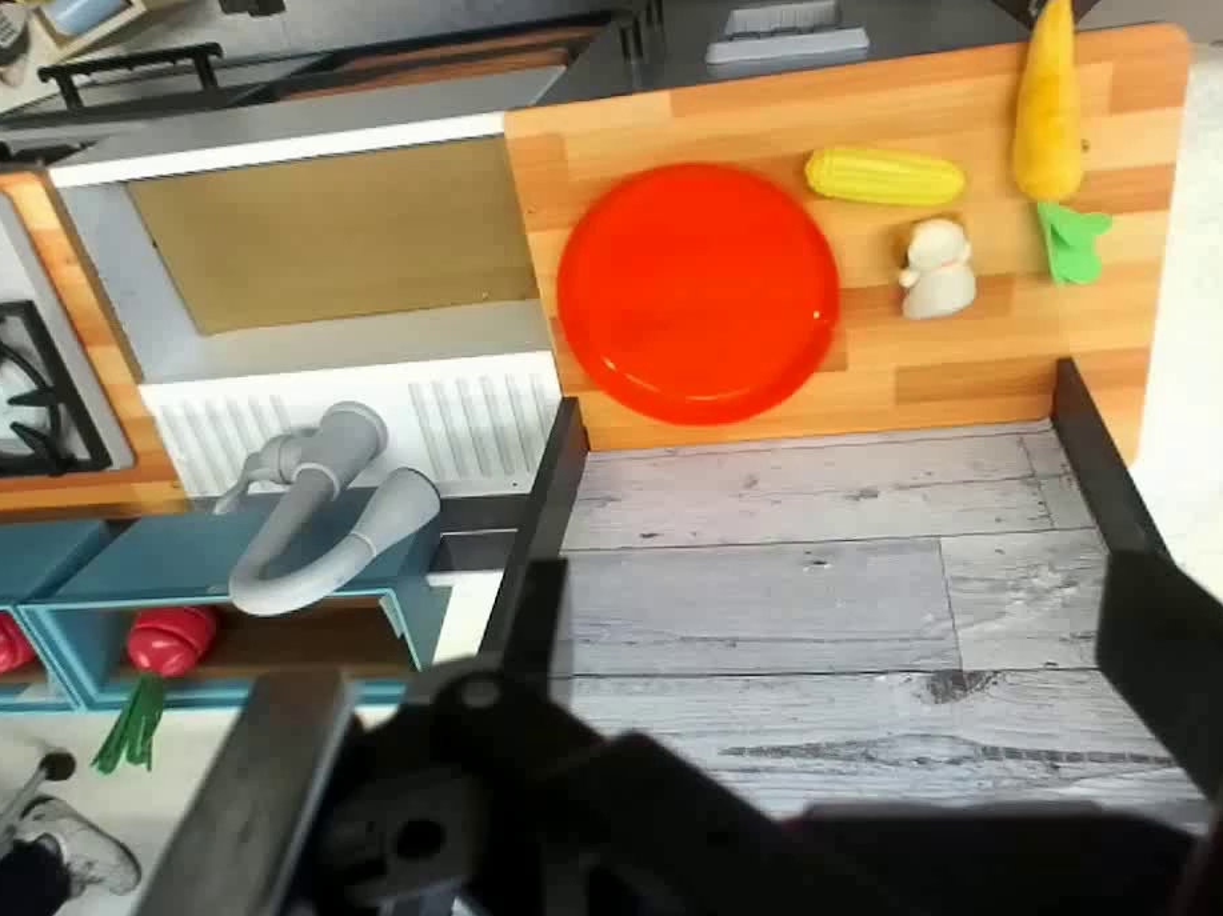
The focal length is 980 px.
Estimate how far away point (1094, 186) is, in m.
0.582
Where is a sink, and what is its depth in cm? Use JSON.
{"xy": [355, 338], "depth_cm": 74.7}
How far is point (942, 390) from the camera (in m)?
0.661
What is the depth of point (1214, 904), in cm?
7.4
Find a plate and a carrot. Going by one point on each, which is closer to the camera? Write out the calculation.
Plate: at (698, 292), depth ≈ 65.0 cm
Carrot: at (1044, 119), depth ≈ 53.8 cm
Depths: 53.8 < 65.0
Closer: carrot
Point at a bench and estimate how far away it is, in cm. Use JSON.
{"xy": [995, 372], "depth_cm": 64.9}
